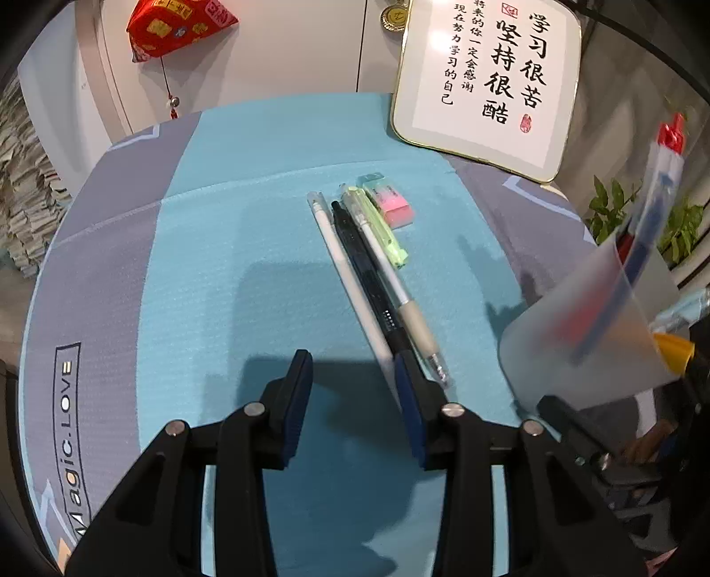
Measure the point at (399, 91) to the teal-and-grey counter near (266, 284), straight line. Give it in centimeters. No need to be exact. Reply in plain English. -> Estimated: 21cm.
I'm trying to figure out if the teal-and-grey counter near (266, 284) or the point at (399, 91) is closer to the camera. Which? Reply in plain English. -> It's the teal-and-grey counter near (266, 284).
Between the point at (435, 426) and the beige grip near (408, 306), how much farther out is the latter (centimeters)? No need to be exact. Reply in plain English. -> 7cm, approximately.
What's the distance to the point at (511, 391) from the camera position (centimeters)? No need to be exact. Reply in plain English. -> I'd estimate 13cm.
